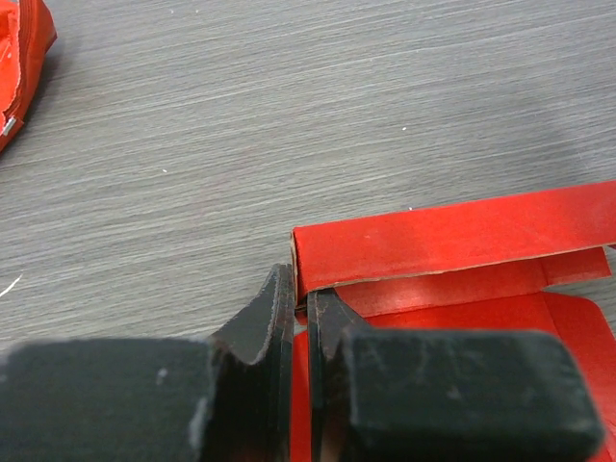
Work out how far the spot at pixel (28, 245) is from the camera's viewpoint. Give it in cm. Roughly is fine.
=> 22 cm.
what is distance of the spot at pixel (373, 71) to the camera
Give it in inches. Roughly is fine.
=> 10 in.
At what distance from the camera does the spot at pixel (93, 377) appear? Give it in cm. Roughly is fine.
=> 3 cm.
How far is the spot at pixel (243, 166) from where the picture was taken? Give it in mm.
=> 234 mm.
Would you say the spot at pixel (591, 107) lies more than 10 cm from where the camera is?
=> Yes.
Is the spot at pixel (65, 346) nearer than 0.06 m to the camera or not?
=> Yes.
